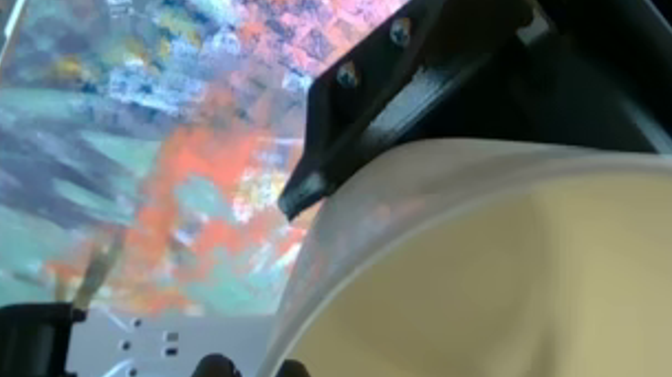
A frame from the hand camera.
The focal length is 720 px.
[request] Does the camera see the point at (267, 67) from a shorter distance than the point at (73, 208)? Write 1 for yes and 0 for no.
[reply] 1
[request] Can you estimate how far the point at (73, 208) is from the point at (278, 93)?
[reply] 429 millimeters or so.
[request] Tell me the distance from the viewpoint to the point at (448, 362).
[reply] Looks like 126 millimeters.
